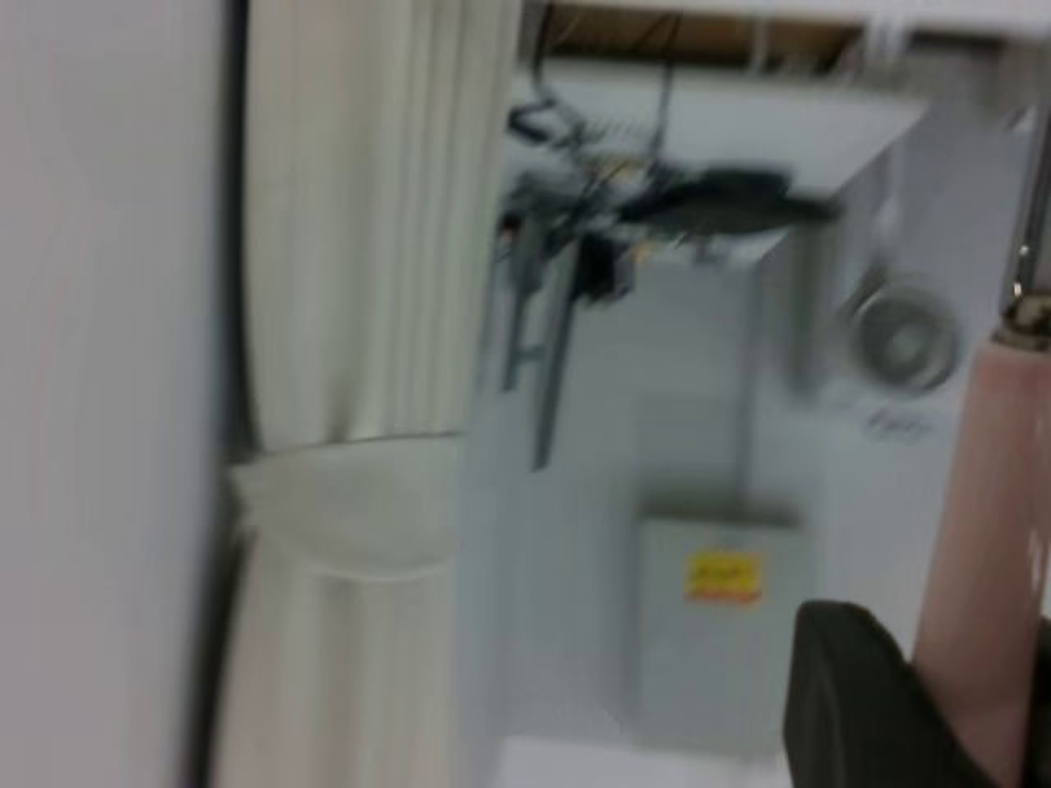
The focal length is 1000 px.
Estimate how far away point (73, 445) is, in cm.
42.7
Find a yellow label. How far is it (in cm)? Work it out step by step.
Position in the image: (723, 575)
Opposite edges: (683, 577), (762, 577)
Size in pixels = 762 - 683 = 79 px
Real size: about 18.8 cm
Distance from the camera = focal length * real size / size in pixels = 1000 * 18.8 / 79 = 238.0 cm
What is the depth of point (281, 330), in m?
0.559
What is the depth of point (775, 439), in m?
2.409
